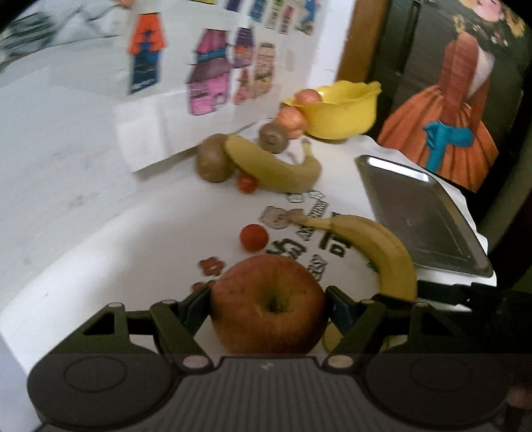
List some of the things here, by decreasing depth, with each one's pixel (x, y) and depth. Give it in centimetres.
1. yellow bowl: [347, 109]; 40.6 cm
2. silver metal tray: [409, 202]; 37.7 cm
3. brown kiwi: [273, 138]; 37.7 cm
4. red cherry tomato: [246, 183]; 28.8 cm
5. yellow banana: [272, 174]; 28.2 cm
6. brown kiwi: [213, 164]; 27.6 cm
7. red cherry tomato: [253, 238]; 22.2 cm
8. yellow banana: [394, 264]; 21.3 cm

